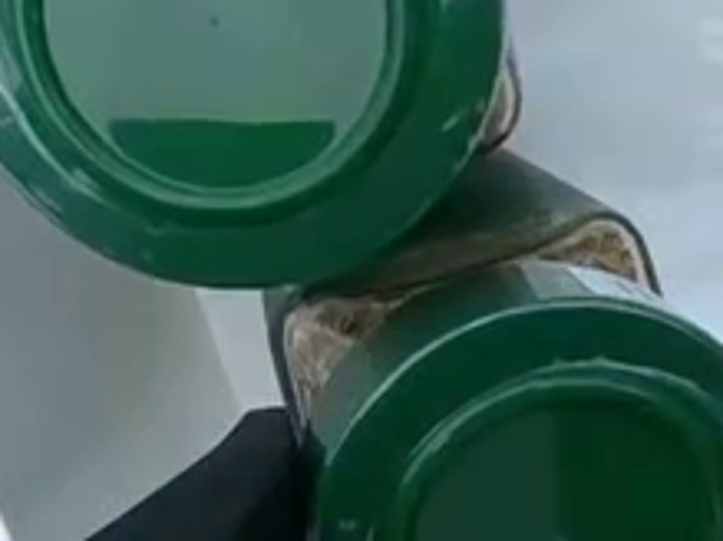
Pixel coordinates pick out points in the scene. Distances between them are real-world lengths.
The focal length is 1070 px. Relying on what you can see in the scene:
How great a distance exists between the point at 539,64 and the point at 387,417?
117mm

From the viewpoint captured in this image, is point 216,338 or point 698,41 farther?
point 216,338

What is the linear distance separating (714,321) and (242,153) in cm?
14.0

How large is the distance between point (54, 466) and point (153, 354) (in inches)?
1.48

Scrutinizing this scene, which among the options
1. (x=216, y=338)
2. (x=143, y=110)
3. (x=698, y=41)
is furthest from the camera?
(x=216, y=338)

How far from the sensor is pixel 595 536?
8.8cm

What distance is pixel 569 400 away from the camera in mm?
84

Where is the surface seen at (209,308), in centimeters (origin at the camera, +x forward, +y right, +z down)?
(20.7, -2.9, 0.7)

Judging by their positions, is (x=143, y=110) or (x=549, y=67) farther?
(x=549, y=67)

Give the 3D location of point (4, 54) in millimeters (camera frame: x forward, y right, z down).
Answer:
(81, -26, -16)

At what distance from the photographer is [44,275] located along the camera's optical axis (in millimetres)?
163

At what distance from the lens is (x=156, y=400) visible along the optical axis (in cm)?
19.5

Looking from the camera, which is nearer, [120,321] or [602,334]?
[602,334]

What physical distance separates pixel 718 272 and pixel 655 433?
118 millimetres

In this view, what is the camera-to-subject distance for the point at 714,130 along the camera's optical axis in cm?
18.8

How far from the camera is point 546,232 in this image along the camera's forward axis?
10.8 cm

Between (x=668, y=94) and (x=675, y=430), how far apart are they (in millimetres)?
114

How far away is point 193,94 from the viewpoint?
0.082 m

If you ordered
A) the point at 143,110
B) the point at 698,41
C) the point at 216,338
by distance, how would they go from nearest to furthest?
the point at 143,110, the point at 698,41, the point at 216,338

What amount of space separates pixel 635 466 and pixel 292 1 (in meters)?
0.046

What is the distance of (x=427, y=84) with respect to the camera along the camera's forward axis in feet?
0.268

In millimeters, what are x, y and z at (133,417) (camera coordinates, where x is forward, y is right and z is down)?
(188, -39, 25)

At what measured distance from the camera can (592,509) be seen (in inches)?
3.43
